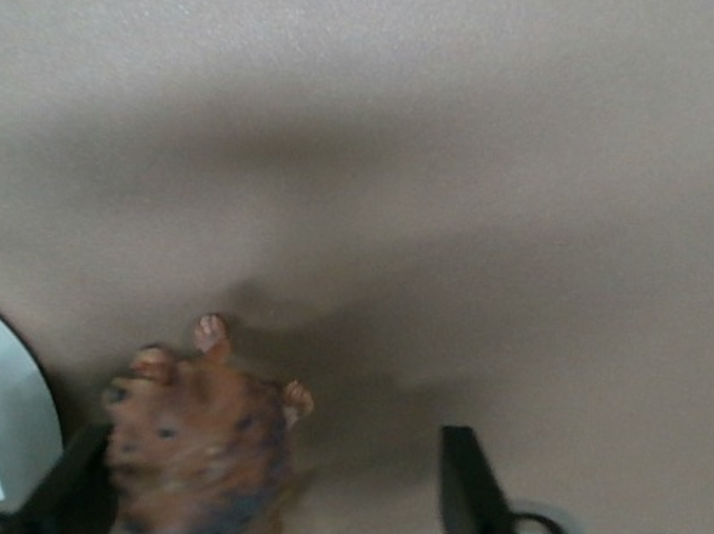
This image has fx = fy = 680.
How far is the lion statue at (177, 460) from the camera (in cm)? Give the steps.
True size ≈ 3.5 cm
Edges: (107, 460), (291, 460)
Size in the image = 291 - 107 = 184 px
Depth = focal length * true size / size in the image = 680 * 3.5 / 184 = 12.9 cm
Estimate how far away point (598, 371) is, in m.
0.198
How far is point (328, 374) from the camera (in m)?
0.191
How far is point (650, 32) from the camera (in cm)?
17.7
